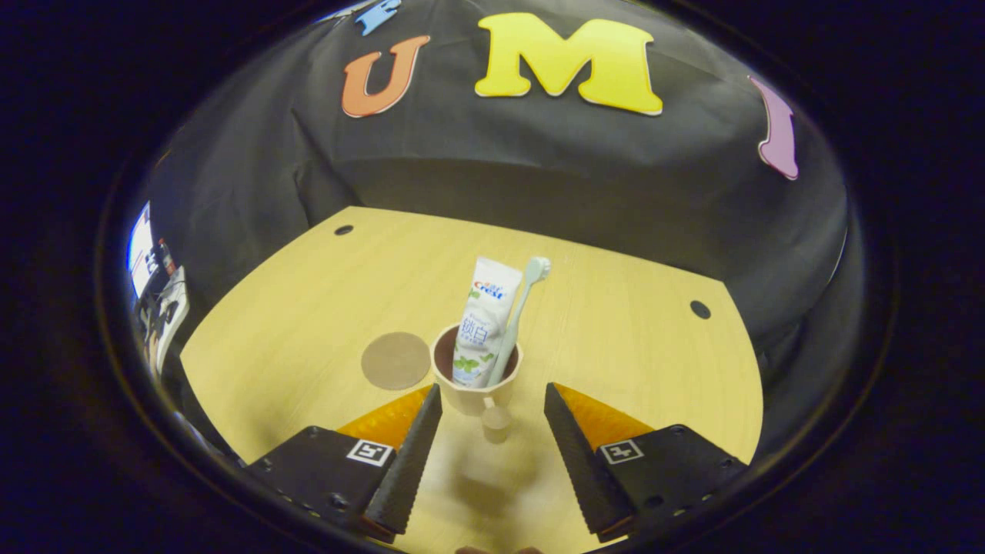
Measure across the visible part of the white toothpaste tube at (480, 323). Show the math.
Actual span ≈ 3.4 cm
Endpoints: (462, 318), (503, 331)
Apparent span = √((503 − 462)² + (331 − 318)²) = 43 px
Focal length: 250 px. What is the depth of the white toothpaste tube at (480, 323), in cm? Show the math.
Distance from the camera = focal length × actual span ÷ apparent span = 250 × 3.4 ÷ 43 = 19.8 cm
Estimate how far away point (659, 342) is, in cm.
30.2
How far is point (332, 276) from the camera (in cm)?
40.8
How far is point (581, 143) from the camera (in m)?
0.368
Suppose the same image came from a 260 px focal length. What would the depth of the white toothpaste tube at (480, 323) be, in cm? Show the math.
Distance from the camera = focal length × actual span ÷ apparent span = 260 × 3.4 ÷ 43 = 20.6 cm
